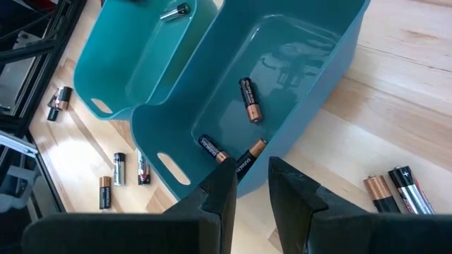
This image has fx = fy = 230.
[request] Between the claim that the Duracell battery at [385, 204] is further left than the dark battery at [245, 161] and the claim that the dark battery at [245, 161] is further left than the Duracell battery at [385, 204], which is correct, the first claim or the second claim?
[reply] the second claim
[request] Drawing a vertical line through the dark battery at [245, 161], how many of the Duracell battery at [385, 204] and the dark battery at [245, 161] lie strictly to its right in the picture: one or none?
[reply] one
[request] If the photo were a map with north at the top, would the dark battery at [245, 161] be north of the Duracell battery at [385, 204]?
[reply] yes
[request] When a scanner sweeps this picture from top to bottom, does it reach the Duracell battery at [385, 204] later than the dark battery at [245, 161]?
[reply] yes
